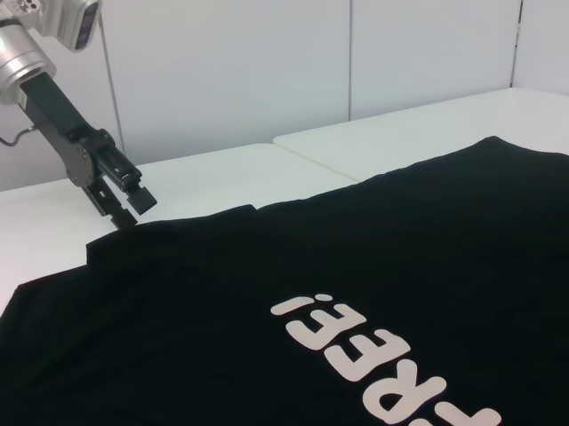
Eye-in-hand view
<question>Work out how far the surface at [448, 257] is from the camera's viewpoint. I need it in centimetres.</question>
<answer>48.1 cm</answer>
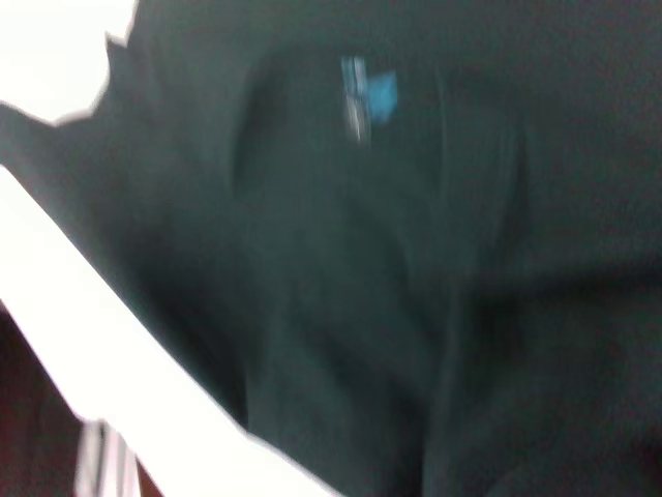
<question>Work out how far the surface at [547, 49] is from the camera's viewpoint. I need it in centimetres.</question>
<answer>27.3 cm</answer>
